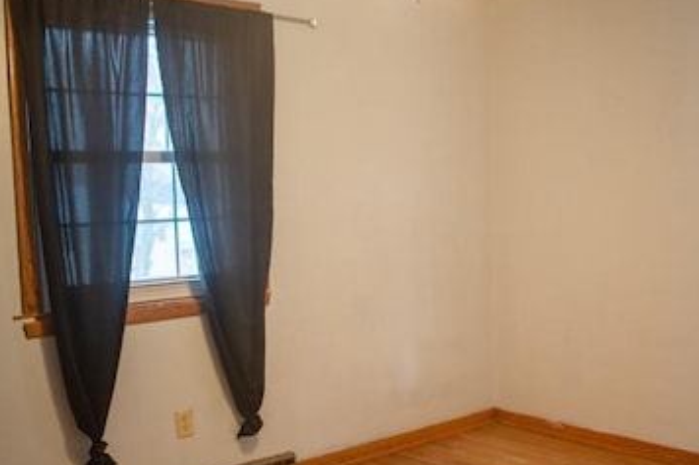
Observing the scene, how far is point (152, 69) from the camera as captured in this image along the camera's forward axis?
11.6 ft

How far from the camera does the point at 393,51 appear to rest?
428 cm

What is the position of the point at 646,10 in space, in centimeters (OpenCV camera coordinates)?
(148, -110, 387)

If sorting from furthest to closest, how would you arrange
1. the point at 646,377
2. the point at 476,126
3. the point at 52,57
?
the point at 476,126, the point at 646,377, the point at 52,57

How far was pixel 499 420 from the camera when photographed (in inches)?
186

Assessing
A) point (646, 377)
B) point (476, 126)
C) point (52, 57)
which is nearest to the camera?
point (52, 57)

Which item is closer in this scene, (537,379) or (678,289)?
(678,289)

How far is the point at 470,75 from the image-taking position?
15.2ft

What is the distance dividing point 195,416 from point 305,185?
1204 mm

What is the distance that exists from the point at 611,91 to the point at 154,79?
2232mm

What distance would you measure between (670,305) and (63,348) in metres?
2.76

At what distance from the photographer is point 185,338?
362cm

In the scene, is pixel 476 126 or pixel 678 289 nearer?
pixel 678 289

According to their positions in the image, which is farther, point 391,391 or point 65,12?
point 391,391

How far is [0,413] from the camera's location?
10.6 feet

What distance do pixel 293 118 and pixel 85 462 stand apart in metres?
1.78

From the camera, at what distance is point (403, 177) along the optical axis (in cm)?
434

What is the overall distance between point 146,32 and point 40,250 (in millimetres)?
975

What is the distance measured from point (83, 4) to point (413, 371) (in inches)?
94.7

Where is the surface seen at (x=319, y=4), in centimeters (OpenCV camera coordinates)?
(-14, -110, 398)

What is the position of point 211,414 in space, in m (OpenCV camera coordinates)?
(-0.62, 0.84, 3.70)

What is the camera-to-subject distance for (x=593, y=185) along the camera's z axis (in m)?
4.15

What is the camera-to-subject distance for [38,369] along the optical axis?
3288 millimetres
